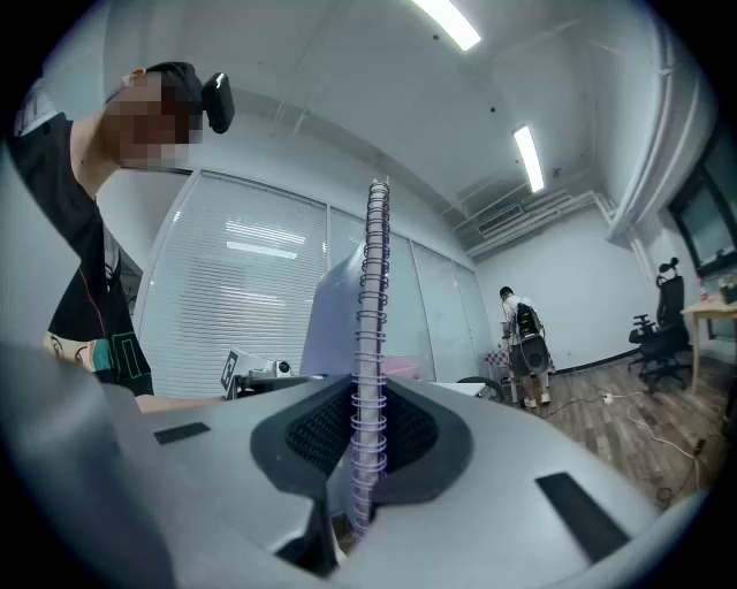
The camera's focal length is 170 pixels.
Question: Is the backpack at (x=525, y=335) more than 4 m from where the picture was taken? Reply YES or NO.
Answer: NO.

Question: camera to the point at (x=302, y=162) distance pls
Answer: 1.41 m.

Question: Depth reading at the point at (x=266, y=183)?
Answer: 1.10 m.

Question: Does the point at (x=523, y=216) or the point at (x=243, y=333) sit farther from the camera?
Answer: The point at (x=523, y=216).

